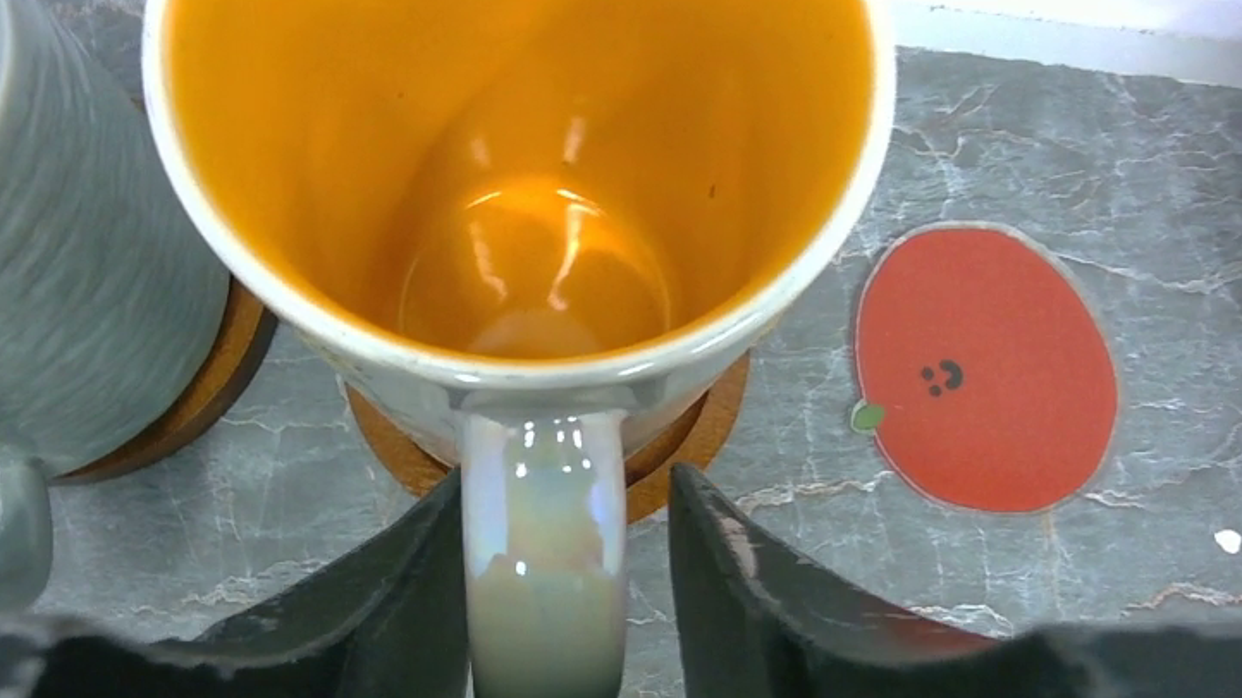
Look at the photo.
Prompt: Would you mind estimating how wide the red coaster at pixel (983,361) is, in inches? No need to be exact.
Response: Roughly 3 in

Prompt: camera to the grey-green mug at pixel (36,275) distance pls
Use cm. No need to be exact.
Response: Roughly 13 cm

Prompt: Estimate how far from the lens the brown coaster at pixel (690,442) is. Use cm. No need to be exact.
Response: Roughly 20 cm

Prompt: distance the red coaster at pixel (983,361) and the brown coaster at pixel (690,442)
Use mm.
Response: Roughly 93 mm

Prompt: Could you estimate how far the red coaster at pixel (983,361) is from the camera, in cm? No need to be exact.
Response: Roughly 22 cm

